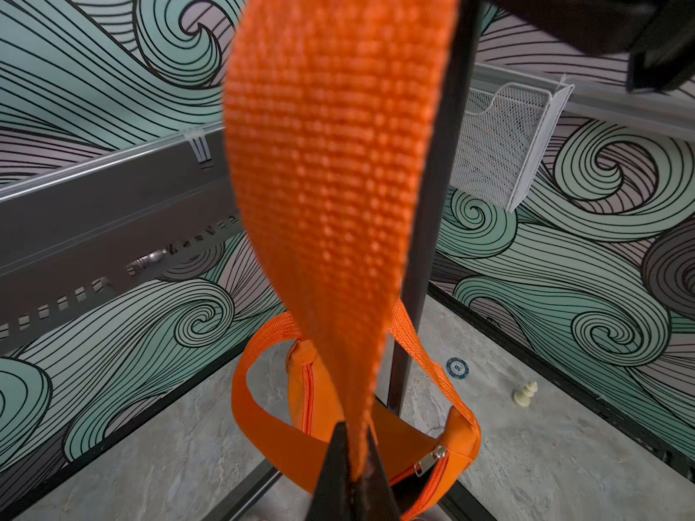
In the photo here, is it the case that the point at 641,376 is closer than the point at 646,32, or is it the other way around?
the point at 646,32

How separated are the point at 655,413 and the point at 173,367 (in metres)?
0.86

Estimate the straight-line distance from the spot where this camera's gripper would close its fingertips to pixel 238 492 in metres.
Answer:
0.47

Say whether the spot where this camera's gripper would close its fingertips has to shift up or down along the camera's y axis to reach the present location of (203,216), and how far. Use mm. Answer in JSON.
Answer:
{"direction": "up", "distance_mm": 93}

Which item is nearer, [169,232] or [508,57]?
[169,232]

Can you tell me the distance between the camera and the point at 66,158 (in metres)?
0.33

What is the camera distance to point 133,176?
0.35 m

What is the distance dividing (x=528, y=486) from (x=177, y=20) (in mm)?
741

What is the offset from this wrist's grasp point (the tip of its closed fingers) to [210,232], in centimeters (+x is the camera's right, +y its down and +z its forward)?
(-14.5, -8.0, 21.5)

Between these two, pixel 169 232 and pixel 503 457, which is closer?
pixel 169 232

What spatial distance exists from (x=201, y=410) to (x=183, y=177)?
38.6 cm

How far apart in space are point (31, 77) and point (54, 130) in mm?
46

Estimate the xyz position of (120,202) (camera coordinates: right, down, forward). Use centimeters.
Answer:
(-26.8, -6.4, 35.1)

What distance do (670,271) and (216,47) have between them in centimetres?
66.5

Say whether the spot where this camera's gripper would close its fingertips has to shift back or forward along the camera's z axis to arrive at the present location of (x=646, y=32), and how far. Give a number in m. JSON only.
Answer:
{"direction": "back", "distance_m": 0.018}

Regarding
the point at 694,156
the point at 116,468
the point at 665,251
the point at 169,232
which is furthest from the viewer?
the point at 116,468

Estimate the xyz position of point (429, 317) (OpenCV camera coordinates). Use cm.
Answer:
(18.2, 11.9, 64.1)

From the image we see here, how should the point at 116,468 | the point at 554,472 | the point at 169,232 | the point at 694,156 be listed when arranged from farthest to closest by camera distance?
the point at 116,468 > the point at 554,472 > the point at 694,156 > the point at 169,232

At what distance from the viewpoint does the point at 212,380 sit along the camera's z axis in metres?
0.56

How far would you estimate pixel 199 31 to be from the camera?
0.36 metres

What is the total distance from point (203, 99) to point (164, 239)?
0.21 m

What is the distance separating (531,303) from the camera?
57.6 cm

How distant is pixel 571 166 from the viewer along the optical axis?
42.7 cm

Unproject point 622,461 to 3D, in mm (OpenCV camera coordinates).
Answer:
(426, 291, 439)

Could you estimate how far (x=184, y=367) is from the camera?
1.881 ft

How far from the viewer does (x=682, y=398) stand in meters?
0.45

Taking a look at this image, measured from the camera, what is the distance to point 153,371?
1.751 ft
